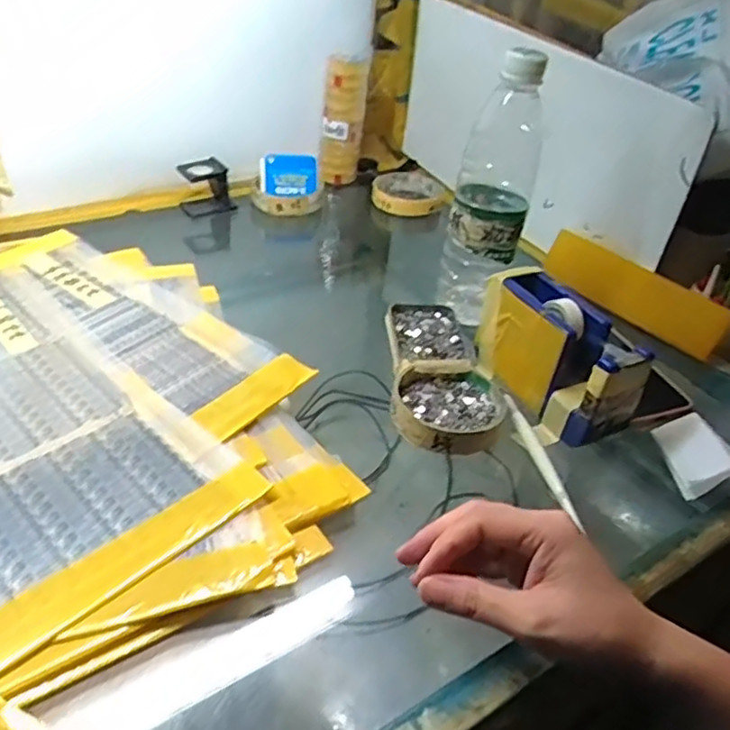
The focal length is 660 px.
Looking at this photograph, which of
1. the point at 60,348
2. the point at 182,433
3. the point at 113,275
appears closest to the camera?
the point at 182,433

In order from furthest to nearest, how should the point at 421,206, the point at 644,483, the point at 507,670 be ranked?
the point at 421,206 > the point at 644,483 > the point at 507,670

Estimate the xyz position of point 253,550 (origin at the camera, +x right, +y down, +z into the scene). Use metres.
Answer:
(-0.063, 0.105, 0.373)

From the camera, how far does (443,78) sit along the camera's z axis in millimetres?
821

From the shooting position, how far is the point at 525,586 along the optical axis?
339 millimetres

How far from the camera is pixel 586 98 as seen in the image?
25.42 inches

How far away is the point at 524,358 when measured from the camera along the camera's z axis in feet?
1.67

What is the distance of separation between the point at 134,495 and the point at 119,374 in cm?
12.4

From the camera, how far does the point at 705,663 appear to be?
33.5 cm

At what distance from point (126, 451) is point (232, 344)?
0.441 feet

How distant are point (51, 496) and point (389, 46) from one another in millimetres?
727

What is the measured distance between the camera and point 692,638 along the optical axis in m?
0.34

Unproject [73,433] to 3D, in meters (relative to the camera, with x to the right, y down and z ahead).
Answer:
(-0.193, 0.045, 0.436)

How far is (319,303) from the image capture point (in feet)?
3.18

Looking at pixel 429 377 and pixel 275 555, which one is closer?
pixel 275 555

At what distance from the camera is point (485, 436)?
0.46 m

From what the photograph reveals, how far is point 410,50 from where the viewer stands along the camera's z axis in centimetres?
85.1

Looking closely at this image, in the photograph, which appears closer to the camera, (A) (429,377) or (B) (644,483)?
(A) (429,377)

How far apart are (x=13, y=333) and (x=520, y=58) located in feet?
1.44

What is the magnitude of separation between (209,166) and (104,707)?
23.93 inches

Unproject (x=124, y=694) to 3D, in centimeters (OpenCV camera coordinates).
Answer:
(-26.9, 36.9, 73.8)

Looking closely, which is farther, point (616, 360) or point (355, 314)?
point (355, 314)

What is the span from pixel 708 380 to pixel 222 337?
46.0cm
